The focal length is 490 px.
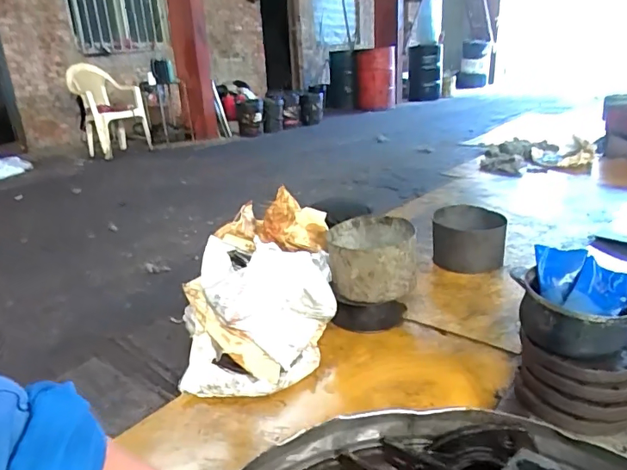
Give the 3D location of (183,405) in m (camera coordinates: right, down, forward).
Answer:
(-0.338, 0.446, 1.275)

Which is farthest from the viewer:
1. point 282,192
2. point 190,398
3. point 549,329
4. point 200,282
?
point 282,192

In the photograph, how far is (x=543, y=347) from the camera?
3.425 ft

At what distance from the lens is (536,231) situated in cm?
222.1

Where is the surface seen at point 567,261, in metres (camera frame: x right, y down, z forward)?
(0.587, 0.061, 1.131)

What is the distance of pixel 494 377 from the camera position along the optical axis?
4.298 feet

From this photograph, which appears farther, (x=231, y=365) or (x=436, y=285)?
(x=436, y=285)

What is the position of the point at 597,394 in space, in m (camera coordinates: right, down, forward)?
(0.588, 0.331, 1.012)

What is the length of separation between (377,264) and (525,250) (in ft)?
2.960

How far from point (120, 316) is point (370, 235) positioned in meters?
0.994

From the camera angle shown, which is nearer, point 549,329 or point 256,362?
point 549,329

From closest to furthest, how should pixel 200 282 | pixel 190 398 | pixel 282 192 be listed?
pixel 190 398 → pixel 200 282 → pixel 282 192

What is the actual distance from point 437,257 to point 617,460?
1.436 meters

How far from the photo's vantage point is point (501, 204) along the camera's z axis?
109.64 inches

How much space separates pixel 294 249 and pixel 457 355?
0.611m

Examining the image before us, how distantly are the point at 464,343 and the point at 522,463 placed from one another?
981mm

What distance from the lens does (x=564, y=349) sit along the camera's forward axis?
39.99 inches

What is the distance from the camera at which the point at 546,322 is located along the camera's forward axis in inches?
40.04

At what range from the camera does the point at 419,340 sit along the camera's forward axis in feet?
4.906

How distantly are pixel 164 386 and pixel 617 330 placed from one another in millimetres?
1124

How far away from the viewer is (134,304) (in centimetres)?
191.7

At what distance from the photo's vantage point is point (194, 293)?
58.07 inches
